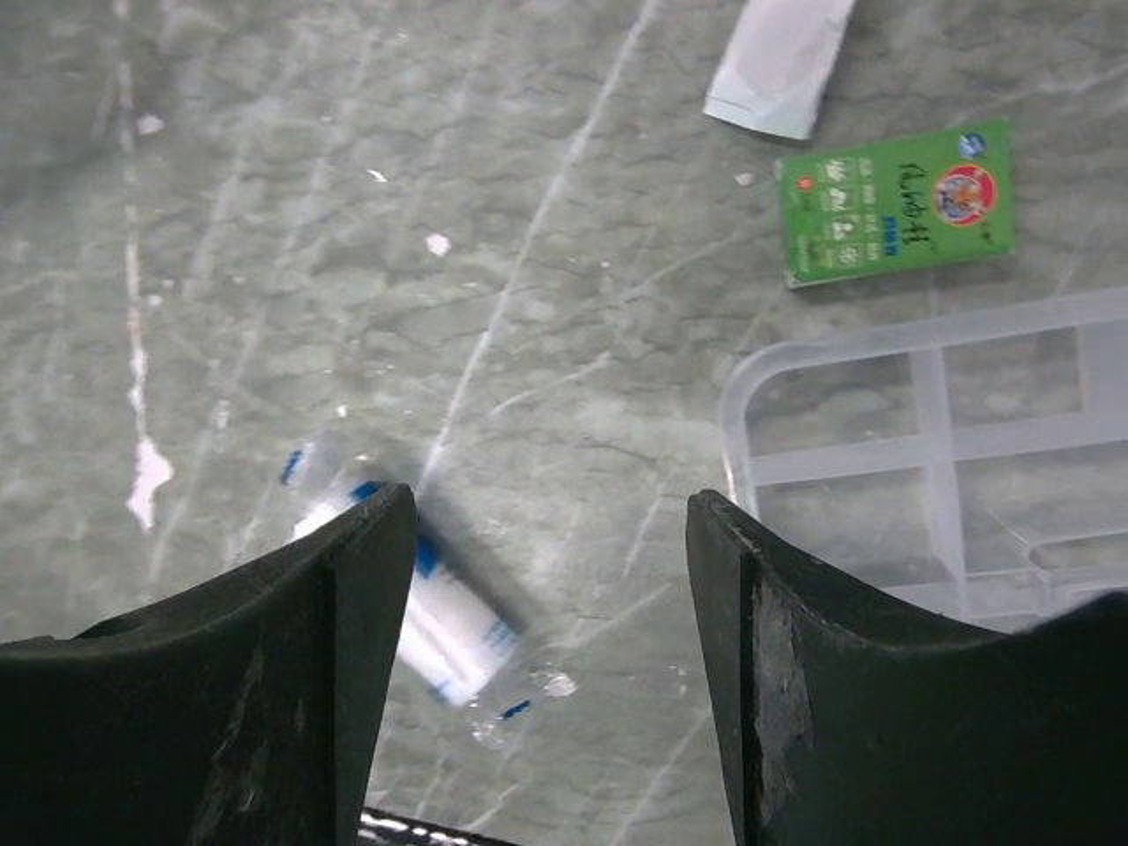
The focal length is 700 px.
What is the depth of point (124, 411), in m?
0.262
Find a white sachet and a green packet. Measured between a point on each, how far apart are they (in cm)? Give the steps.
White sachet: at (779, 62), depth ≈ 18.9 cm
Green packet: at (896, 200), depth ≈ 17.9 cm
Gap in the image plane ≈ 4.9 cm
Depth gap = 18.9 − 17.9 = 1.0 cm
Distance = √(gap in the image plane² + depth gap²) = √(4.9² + 1.0²) = 5.0 cm
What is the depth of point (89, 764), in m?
0.055
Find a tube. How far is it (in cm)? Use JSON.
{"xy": [430, 615], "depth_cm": 22.2}
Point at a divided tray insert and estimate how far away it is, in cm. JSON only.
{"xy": [952, 448], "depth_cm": 20.7}
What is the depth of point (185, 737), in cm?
6.4
